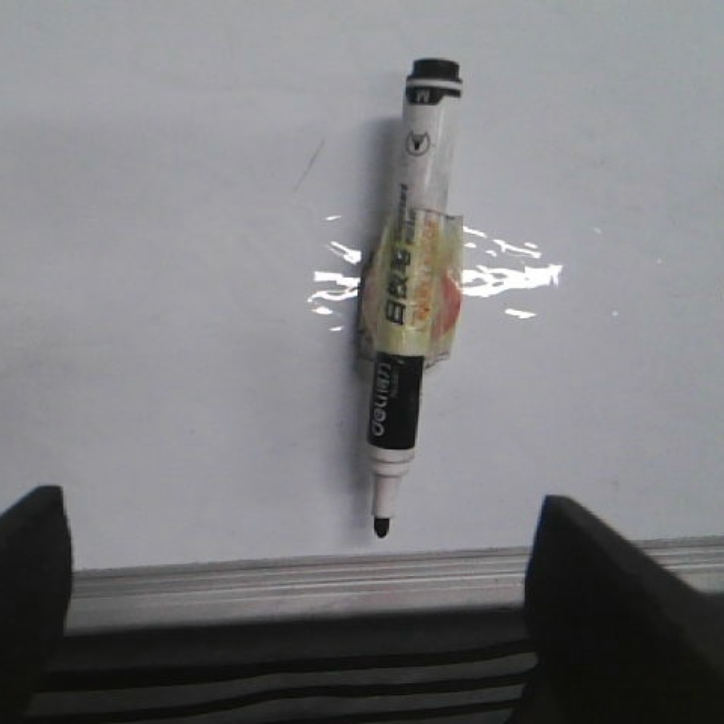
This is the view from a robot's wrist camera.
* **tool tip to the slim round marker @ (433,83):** 129 millimetres
